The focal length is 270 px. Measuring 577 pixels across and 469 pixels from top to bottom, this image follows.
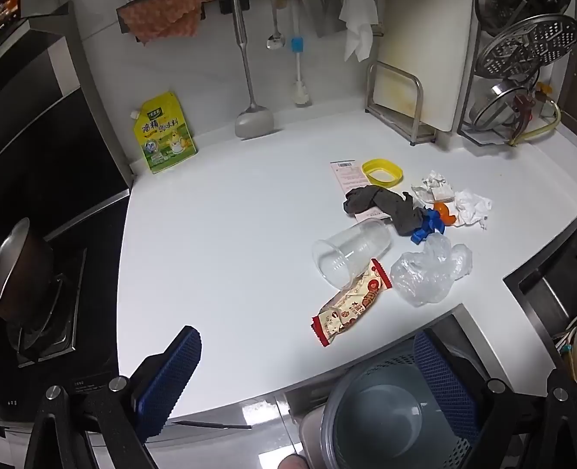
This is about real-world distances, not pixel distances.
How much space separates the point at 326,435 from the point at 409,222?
32.1 cm

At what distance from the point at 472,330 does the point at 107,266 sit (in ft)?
2.02

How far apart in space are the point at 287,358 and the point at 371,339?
0.10 meters

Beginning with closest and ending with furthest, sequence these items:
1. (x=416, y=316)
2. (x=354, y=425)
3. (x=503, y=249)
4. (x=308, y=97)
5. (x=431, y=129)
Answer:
(x=416, y=316), (x=503, y=249), (x=354, y=425), (x=431, y=129), (x=308, y=97)

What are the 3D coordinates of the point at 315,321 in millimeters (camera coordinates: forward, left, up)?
(280, -29, -96)

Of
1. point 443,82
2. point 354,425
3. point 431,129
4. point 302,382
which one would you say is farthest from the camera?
point 431,129

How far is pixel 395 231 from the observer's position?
1.287 feet

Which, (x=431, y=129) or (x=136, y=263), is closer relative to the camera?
(x=136, y=263)

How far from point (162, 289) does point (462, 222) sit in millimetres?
496

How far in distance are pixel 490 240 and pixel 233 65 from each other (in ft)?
2.11

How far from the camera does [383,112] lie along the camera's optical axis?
63.5 cm

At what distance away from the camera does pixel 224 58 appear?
50.1cm

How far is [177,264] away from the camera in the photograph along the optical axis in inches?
15.61

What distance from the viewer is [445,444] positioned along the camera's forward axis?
1.012 feet

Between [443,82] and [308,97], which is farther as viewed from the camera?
[308,97]

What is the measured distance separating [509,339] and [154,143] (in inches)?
31.02

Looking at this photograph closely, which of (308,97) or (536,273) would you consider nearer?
(536,273)

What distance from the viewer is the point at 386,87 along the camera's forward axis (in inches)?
22.56

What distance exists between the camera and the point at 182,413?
0.812ft

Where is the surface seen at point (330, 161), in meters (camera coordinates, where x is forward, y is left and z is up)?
(0.531, -0.086, 0.152)

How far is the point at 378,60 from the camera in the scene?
1.790 feet

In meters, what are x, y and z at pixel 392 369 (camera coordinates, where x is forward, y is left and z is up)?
(0.409, -0.186, -0.243)

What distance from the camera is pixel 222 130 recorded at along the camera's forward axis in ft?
2.05
